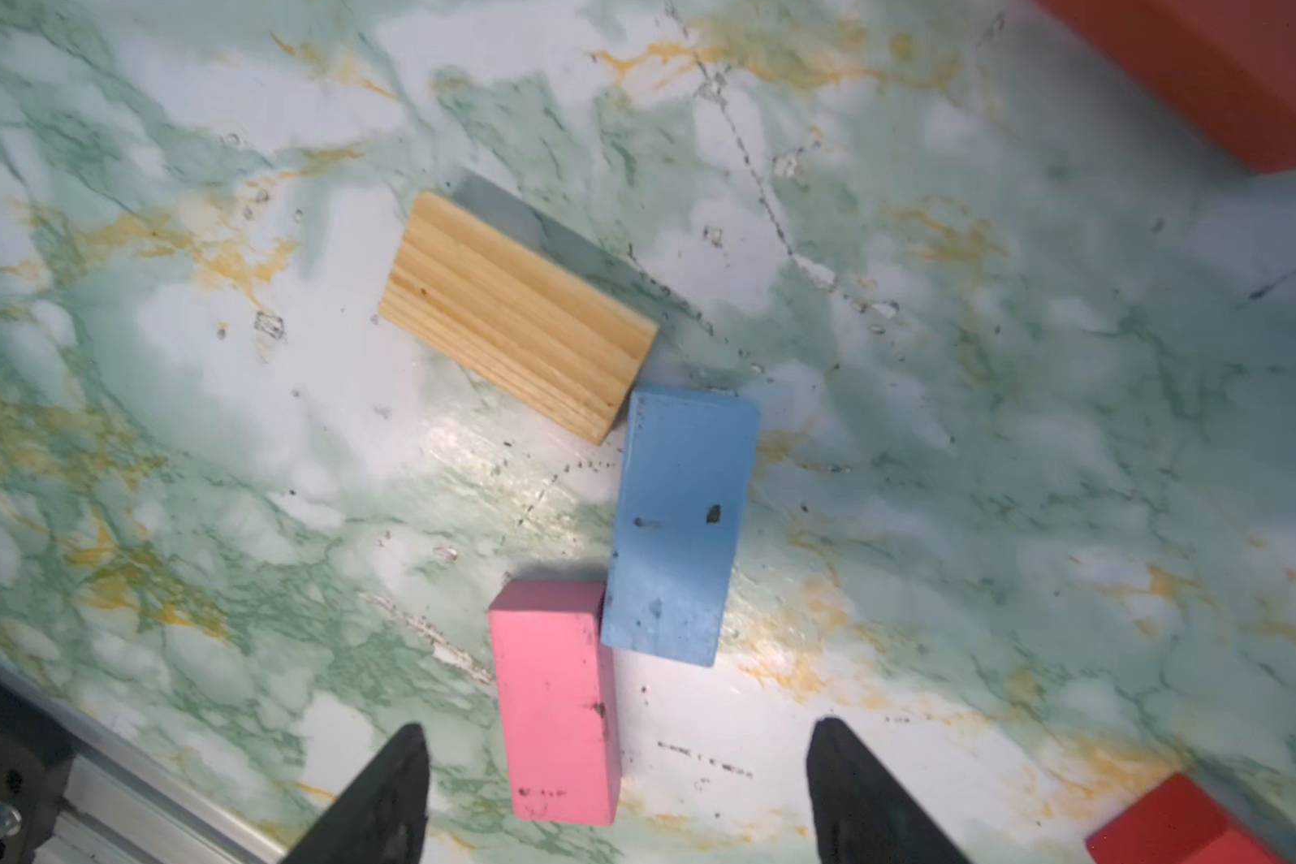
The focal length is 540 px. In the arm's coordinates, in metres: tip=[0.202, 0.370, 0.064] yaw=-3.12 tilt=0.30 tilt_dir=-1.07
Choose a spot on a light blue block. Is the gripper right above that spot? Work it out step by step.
Light blue block: at (680, 524)
Going straight down, the gripper lands at: (630, 629)
Error right in the image ~ 0.012 m
Error up in the image ~ 0.027 m
Image right, in the arm's axes = (cos(yaw), sin(yaw)) = (cos(-3.12), sin(-3.12)) = (-1.000, -0.022)
Image up, in the arm's axes = (-sin(yaw), cos(yaw)) = (0.022, -1.000)
Move = error right * image right + error up * image up = 0.012 * (-1.000, -0.022) + 0.027 * (0.022, -1.000) = (-0.011, -0.027) m
New position = tip + move = (0.202, 0.370) + (-0.011, -0.027) = (0.191, 0.343) m
Length of the move = sqrt((-0.011)**2 + (-0.027)**2) = 0.029 m
Lined up (within 0.02 m)? 0.029 >= 0.02, so no
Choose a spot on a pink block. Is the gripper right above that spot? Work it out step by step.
Pink block: at (555, 699)
Going straight down, the gripper lands at: (630, 629)
Error right in the image ~ -0.019 m
Error up in the image ~ -0.020 m
Image right, in the arm's axes = (cos(yaw), sin(yaw)) = (cos(-3.12), sin(-3.12)) = (-1.000, -0.022)
Image up, in the arm's axes = (-sin(yaw), cos(yaw)) = (0.022, -1.000)
Move = error right * image right + error up * image up = -0.019 * (-1.000, -0.022) + (-0.020) * (0.022, -1.000) = (0.019, 0.020) m
New position = tip + move = (0.202, 0.370) + (0.019, 0.020) = (0.221, 0.390) m
Length of the move = sqrt(0.019**2 + 0.020**2) = 0.028 m
Lined up (within 0.02 m)? 0.028 >= 0.02, so no
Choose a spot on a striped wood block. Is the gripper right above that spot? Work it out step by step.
Striped wood block: at (511, 312)
Going straight down, the gripper lands at: (630, 629)
Error right in the image ~ -0.027 m
Error up in the image ~ 0.072 m
Image right, in the arm's axes = (cos(yaw), sin(yaw)) = (cos(-3.12), sin(-3.12)) = (-1.000, -0.022)
Image up, in the arm's axes = (-sin(yaw), cos(yaw)) = (0.022, -1.000)
Move = error right * image right + error up * image up = -0.027 * (-1.000, -0.022) + 0.072 * (0.022, -1.000) = (0.029, -0.071) m
New position = tip + move = (0.202, 0.370) + (0.029, -0.071) = (0.231, 0.299) m
Length of the move = sqrt(0.029**2 + (-0.071)**2) = 0.077 m
Lined up (within 0.02 m)? 0.077 >= 0.02, so no
